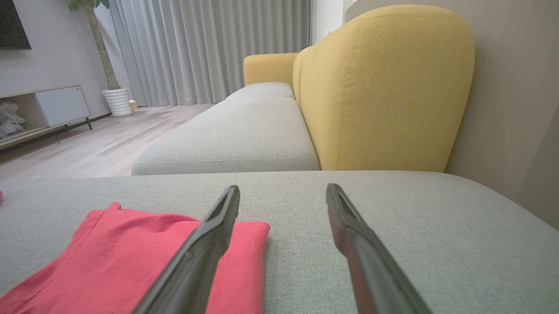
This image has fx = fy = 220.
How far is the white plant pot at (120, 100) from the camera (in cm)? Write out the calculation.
Real size: about 27.7 cm
Opposite edges: (108, 104), (128, 99)
Size in the image = sqrt((128 - 108)^2 + (104 - 99)^2) = 21 px
Distance = focal length * real size / size in the image = 220 * 27.7 / 21 = 290.2 cm
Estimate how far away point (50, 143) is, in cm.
202.2
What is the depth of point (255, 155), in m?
0.600
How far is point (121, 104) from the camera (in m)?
2.964
